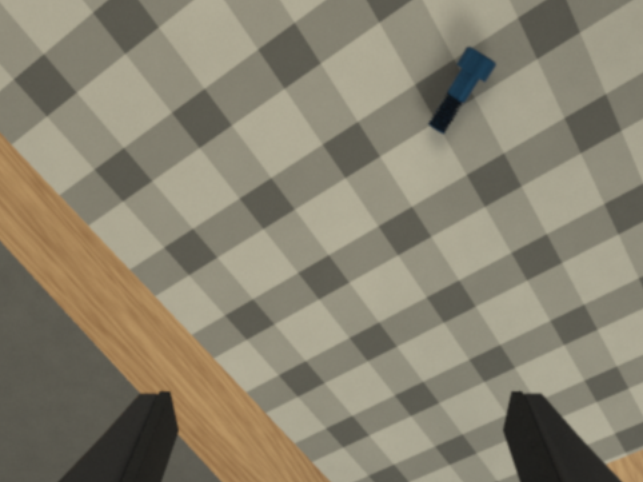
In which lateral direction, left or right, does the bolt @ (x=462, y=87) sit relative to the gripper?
right
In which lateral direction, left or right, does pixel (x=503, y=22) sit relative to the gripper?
right
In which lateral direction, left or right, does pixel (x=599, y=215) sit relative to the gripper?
right
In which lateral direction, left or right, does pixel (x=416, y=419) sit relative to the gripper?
right
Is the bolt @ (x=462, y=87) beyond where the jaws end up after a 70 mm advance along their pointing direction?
Yes.
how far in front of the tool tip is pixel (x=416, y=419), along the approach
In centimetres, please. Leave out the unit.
11.6
